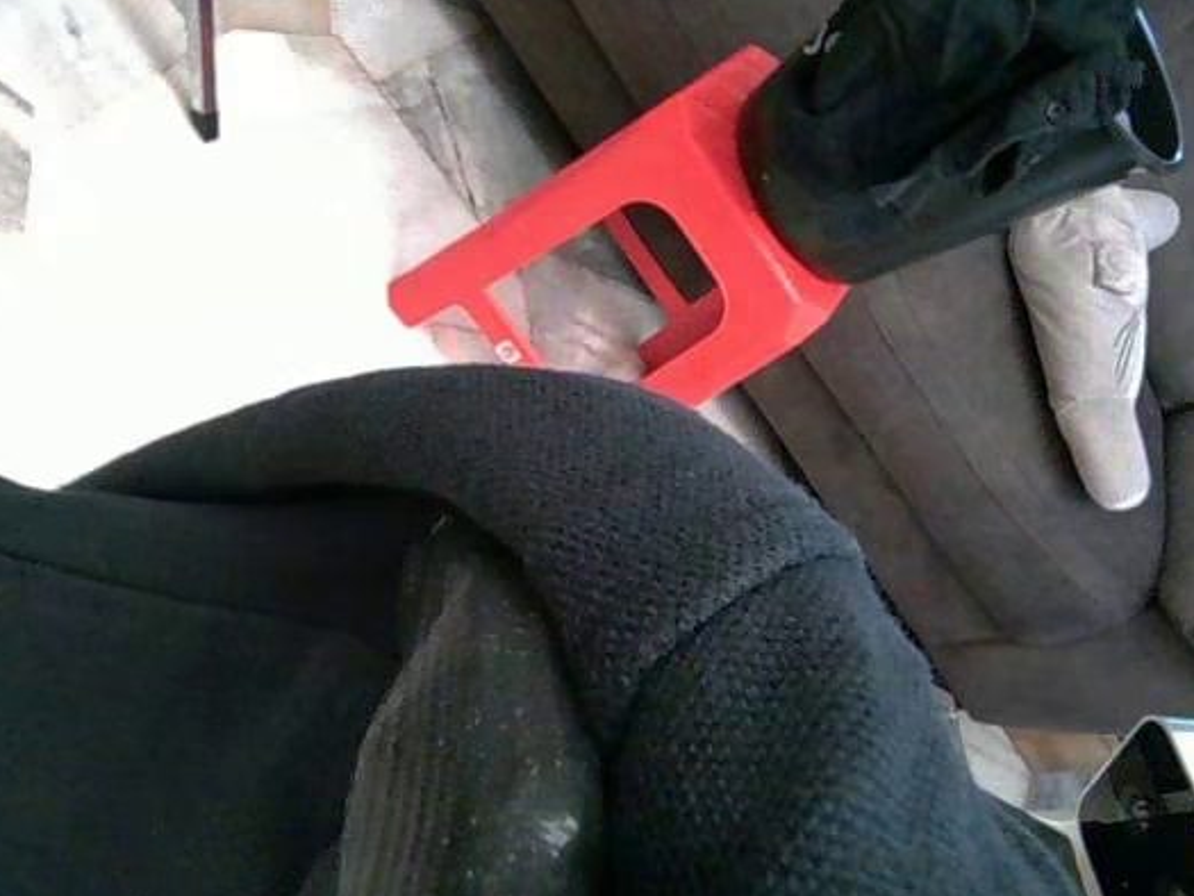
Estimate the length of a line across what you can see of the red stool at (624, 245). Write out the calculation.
True size ≈ 27.0 cm
Edges: (571, 166), (720, 389)
Size in pixels = √((720 - 571)² + (389 - 166)²) = 268 px
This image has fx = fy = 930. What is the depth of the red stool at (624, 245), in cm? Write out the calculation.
Distance = focal length · true size / size in pixels = 930 · 27.0 / 268 = 93.7 cm
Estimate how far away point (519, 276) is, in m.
1.222
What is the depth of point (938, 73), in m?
0.672
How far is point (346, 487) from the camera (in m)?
0.092
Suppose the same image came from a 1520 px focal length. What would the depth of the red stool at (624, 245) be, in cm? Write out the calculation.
Distance = focal length · true size / size in pixels = 1520 · 27.0 / 268 = 153.1 cm
